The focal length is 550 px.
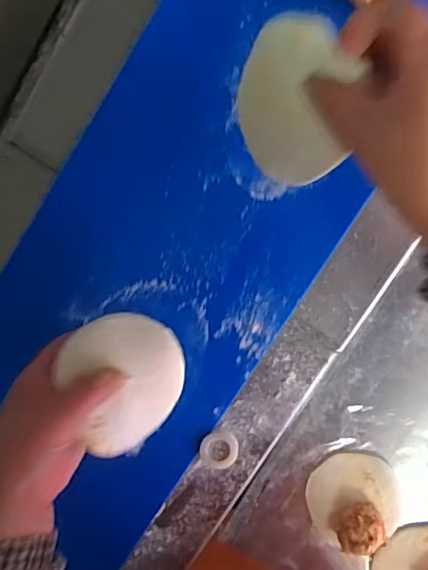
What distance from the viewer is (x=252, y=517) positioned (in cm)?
47.8

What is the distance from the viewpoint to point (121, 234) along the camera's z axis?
16.50 inches

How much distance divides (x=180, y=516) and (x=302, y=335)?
180 mm

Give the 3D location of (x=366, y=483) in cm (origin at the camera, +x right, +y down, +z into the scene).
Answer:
(13.2, 17.3, 46.0)

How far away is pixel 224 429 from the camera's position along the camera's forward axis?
1.416 ft

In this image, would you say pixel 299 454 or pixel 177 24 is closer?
pixel 177 24

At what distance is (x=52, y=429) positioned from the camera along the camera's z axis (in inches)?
13.27

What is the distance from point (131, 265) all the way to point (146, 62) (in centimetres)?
14.6

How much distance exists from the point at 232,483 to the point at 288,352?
11.8cm

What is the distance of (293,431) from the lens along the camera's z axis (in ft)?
1.538

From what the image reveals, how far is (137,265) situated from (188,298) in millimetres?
45

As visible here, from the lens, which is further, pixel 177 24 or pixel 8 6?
pixel 8 6

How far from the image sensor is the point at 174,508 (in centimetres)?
44.3

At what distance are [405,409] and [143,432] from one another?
0.751 ft

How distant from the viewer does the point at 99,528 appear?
420 millimetres

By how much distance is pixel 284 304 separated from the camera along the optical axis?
41.6cm

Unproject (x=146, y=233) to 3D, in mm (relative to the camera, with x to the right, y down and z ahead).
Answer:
(-49, -38, 416)

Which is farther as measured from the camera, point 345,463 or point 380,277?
point 345,463

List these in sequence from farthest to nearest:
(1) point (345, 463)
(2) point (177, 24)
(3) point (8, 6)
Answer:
(3) point (8, 6), (1) point (345, 463), (2) point (177, 24)

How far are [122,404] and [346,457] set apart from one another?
21.5 centimetres

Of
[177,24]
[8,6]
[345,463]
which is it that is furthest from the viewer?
[8,6]

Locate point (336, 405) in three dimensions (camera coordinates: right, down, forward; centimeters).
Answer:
(10.6, 10.5, 46.4)

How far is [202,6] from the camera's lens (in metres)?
0.401
